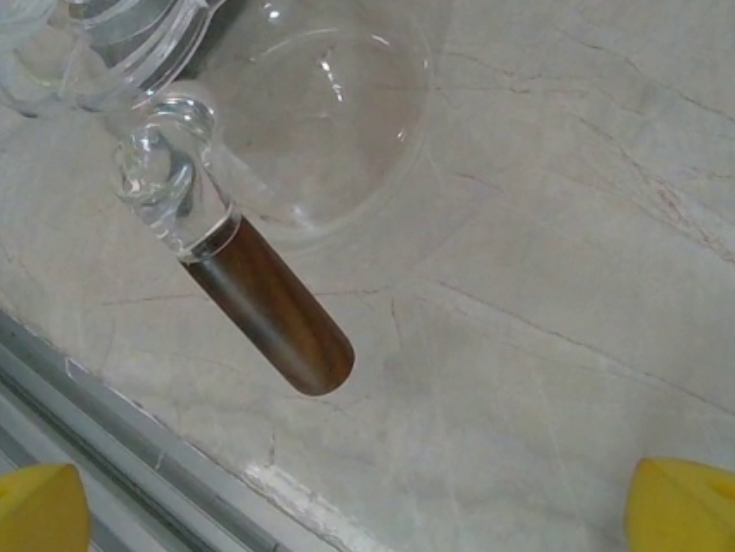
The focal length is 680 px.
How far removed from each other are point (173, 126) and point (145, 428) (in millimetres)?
155

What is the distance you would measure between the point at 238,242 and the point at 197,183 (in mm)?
19

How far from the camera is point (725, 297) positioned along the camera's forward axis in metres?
0.19

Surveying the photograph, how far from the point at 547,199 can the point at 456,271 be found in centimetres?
3.8

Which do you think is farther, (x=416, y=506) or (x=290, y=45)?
(x=290, y=45)

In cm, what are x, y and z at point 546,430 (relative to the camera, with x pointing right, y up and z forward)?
(5.3, -4.6, 20.5)

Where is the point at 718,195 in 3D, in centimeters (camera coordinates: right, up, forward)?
(10.2, 2.3, 19.9)

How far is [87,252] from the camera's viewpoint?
31.0cm

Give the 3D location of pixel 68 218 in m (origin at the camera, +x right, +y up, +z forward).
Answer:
(-0.145, 0.028, 0.321)

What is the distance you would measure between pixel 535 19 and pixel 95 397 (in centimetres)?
23.1

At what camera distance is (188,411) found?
264 mm

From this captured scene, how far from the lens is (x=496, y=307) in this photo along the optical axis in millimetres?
220

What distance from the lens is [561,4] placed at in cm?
23.5

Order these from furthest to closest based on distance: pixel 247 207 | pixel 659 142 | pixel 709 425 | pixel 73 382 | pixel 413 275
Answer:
pixel 73 382 > pixel 247 207 > pixel 413 275 > pixel 659 142 > pixel 709 425

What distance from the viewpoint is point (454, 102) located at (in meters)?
0.24

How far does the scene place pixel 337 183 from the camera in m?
0.26

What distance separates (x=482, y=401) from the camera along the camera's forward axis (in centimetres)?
21.5

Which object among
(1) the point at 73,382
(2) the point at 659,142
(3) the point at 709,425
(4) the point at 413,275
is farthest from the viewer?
(1) the point at 73,382

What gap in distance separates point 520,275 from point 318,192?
0.281ft

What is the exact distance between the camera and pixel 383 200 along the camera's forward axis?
248 millimetres

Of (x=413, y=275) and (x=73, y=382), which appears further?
(x=73, y=382)

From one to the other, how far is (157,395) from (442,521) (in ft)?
0.41
